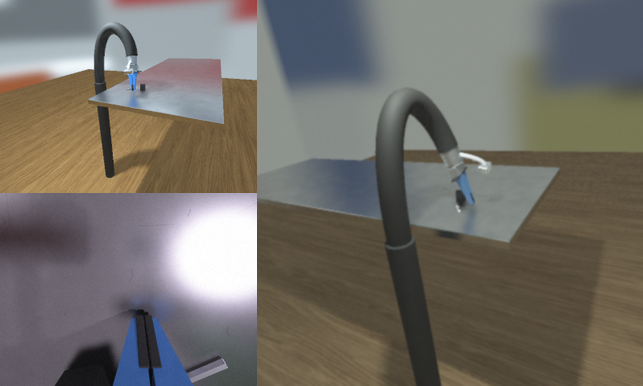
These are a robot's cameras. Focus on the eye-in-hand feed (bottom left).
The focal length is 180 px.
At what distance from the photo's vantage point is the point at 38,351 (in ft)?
0.53

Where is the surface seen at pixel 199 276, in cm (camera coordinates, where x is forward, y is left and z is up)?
(13.2, -5.2, 1.0)

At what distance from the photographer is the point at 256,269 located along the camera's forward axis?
127mm

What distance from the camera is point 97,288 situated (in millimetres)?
142

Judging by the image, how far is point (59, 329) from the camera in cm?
15.4

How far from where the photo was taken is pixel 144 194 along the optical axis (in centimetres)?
12.2

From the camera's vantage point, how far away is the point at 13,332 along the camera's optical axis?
15.9 centimetres

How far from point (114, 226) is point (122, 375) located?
0.319 feet

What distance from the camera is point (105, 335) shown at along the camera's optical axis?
0.15 m

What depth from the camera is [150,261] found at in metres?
0.13

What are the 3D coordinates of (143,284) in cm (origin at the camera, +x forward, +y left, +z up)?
(13.7, -1.1, 0.4)

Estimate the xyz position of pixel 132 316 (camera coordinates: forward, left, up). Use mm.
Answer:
(144, -3, -21)

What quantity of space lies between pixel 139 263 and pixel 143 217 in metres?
0.03

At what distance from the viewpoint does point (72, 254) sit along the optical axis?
0.14 metres
